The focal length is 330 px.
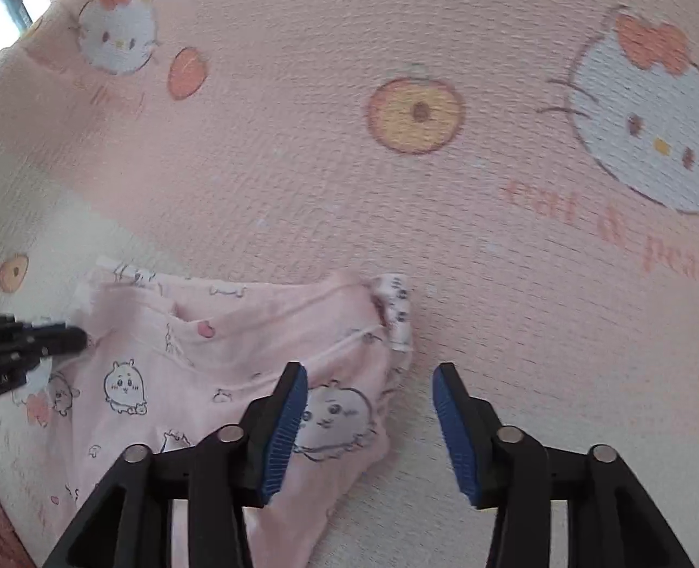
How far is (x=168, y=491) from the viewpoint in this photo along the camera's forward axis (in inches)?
2.54

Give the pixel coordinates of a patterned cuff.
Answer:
(399, 312)

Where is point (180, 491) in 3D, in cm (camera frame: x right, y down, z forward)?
(-4.5, 5.3, 6.6)

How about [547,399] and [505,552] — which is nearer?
[505,552]

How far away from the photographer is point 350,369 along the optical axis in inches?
5.76

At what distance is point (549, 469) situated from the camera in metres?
0.058

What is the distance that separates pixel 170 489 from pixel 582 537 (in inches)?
3.93

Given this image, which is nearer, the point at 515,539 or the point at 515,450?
the point at 515,539

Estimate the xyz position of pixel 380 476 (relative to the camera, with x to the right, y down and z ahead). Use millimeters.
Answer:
(16, 104, 158)

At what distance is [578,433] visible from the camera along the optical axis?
14.3cm

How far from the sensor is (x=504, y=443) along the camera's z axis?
7.1 cm

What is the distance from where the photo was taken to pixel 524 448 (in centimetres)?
6.7

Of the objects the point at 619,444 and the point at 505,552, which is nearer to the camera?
the point at 505,552

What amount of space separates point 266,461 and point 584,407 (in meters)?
0.175

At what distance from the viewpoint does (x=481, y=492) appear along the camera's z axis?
60 millimetres

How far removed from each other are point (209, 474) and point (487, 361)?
0.498 ft

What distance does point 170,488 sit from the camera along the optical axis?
0.065 m

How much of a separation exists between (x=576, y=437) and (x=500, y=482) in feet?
0.433
